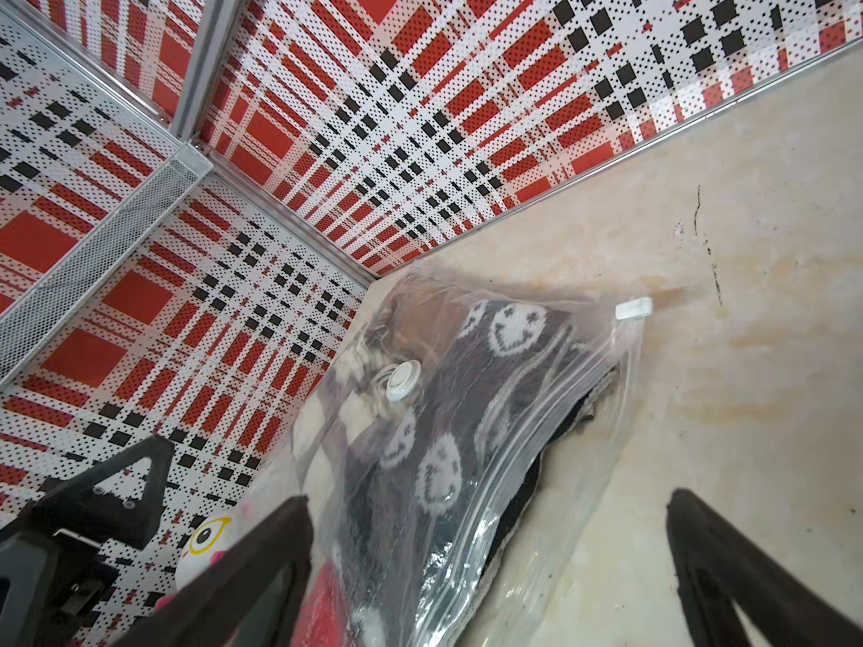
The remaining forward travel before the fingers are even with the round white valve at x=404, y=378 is 30.5 centimetres.
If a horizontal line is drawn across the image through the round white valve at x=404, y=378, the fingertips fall below it.
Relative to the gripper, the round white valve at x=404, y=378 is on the left.
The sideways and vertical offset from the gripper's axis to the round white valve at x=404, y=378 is 10.1 centimetres to the left and 17.3 centimetres down.
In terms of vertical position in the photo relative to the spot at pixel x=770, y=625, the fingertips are further up.
